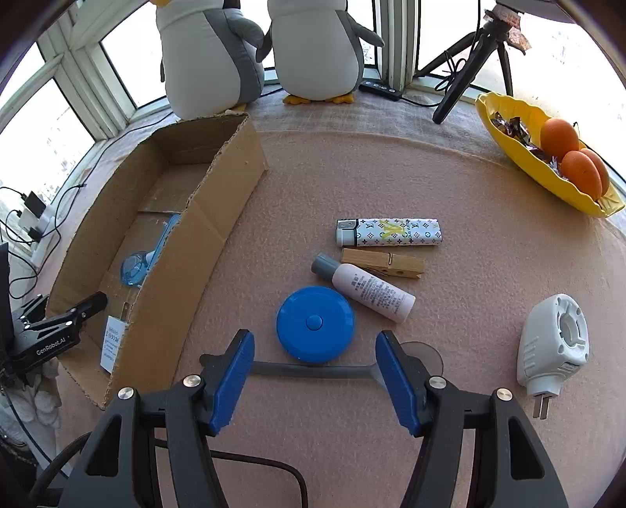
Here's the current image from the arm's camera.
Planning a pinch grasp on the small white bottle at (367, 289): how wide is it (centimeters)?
~1.9 cm.
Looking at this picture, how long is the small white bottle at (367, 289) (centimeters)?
~7.0 cm.
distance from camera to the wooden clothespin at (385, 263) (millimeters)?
~157 mm.
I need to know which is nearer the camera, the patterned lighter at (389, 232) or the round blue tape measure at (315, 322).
The round blue tape measure.
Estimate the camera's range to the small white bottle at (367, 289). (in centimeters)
~14.4 cm.
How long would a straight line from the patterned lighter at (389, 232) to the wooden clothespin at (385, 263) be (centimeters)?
~2.7 cm.
